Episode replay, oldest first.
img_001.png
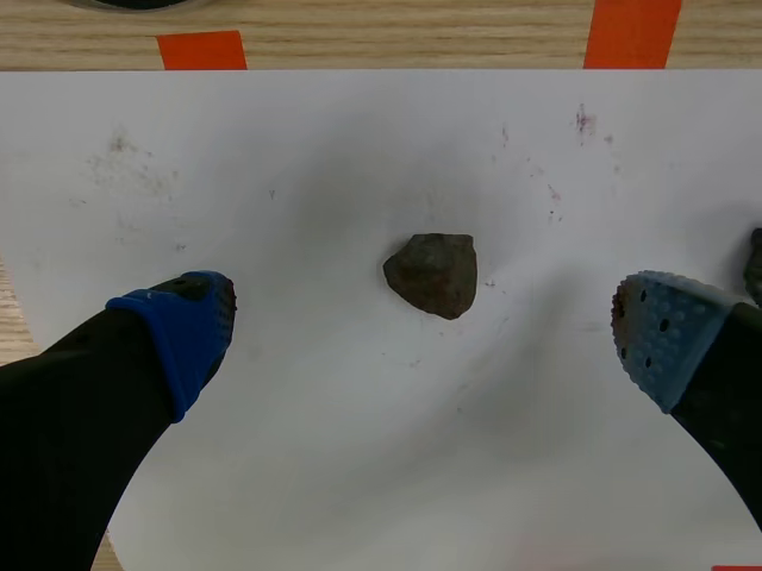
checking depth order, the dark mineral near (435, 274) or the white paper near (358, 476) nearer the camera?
the dark mineral
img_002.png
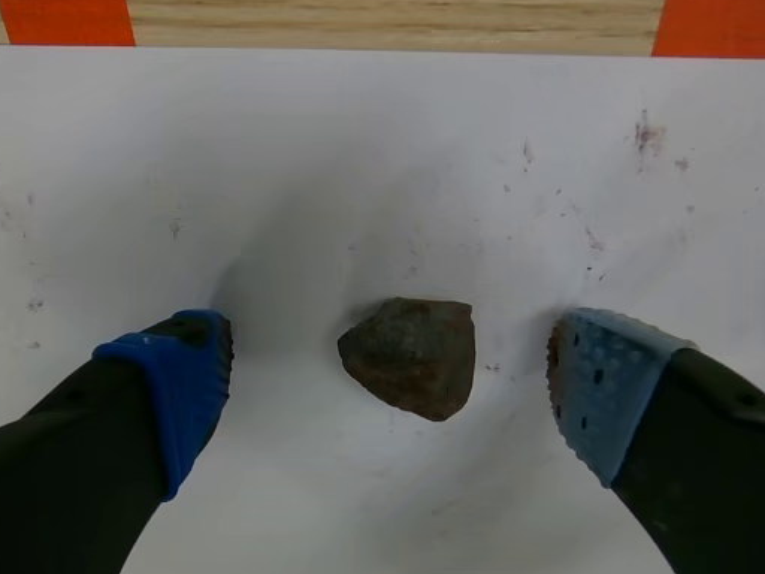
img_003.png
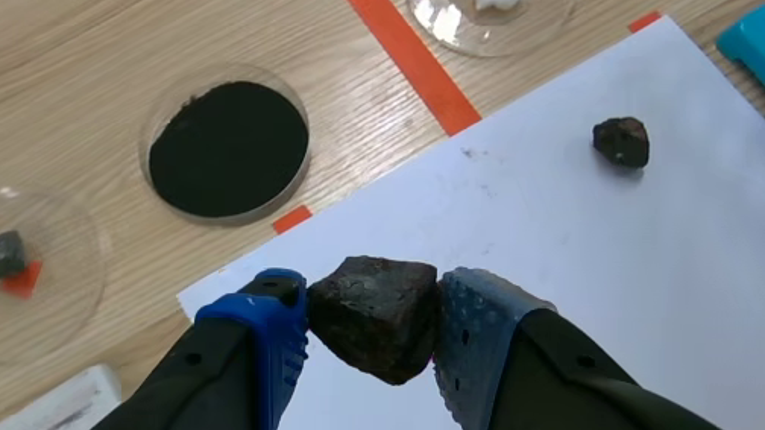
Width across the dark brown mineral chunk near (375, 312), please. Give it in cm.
3.1 centimeters
